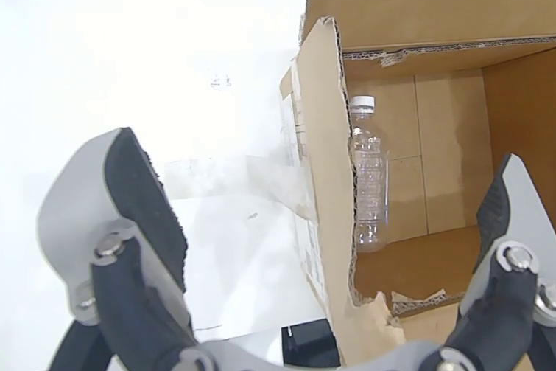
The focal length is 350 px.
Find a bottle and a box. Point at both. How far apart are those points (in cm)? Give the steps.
Bottle: pixel (369, 152), depth ≈ 42.5 cm
Box: pixel (464, 16), depth ≈ 28.8 cm
Gap across the image ≈ 13.2 cm
Depth gap = 42.5 - 28.8 = 13.7 cm
Straight-line distance = √(gap across the image² + depth gap²) = √(13.2² + 13.7²) = 19.0 cm
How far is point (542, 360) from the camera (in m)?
0.081
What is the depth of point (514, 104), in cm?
45.5
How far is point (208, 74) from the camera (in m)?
0.421
